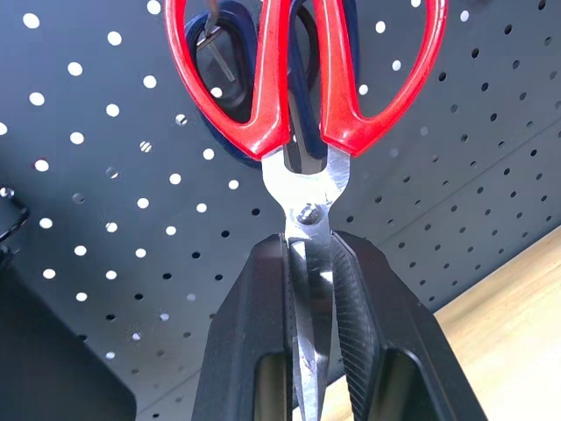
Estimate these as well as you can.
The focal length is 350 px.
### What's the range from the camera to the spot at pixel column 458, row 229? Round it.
27cm

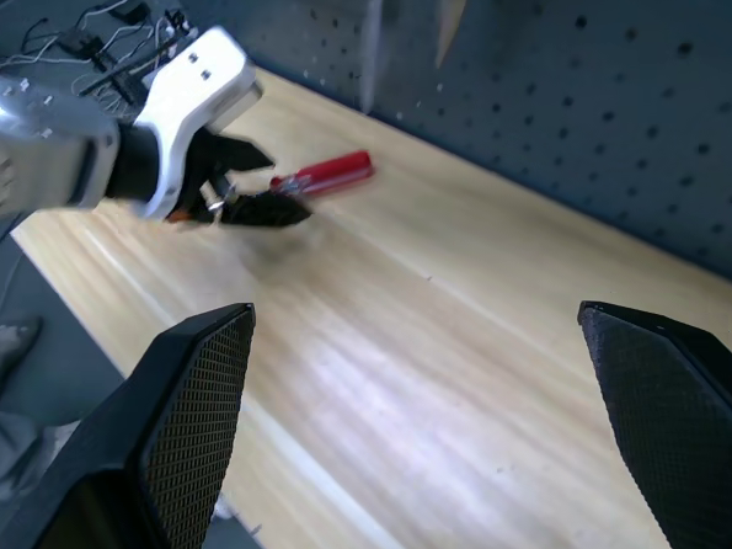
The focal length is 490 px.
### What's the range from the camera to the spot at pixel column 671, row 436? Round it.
7cm

